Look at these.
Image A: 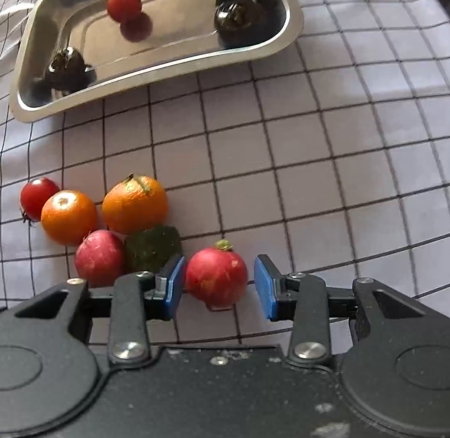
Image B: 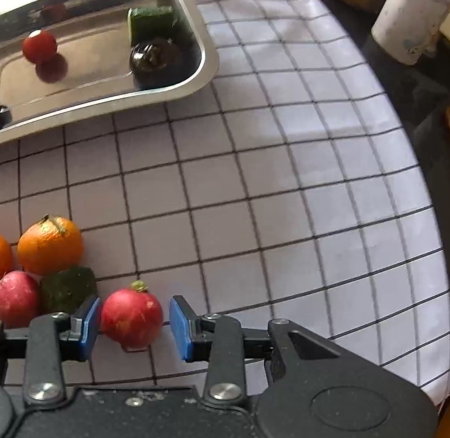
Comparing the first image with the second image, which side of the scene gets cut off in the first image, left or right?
Right
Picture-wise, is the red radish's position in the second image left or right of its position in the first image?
Left
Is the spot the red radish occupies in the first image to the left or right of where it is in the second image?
Right
